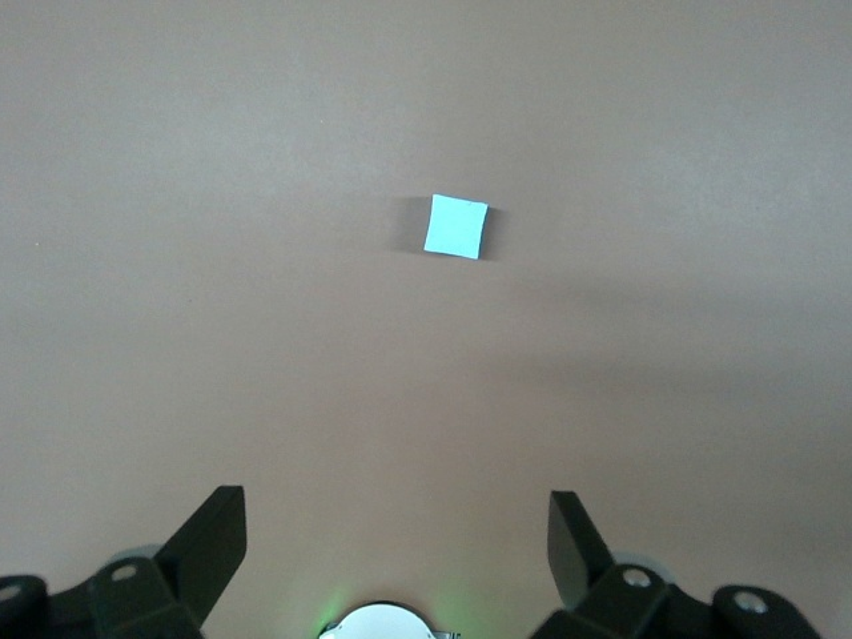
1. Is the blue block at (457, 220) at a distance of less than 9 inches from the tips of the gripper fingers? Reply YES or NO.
NO
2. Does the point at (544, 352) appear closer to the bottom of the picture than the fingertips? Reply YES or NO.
NO
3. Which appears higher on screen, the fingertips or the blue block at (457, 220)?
the blue block at (457, 220)
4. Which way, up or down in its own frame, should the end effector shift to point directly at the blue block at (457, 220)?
up
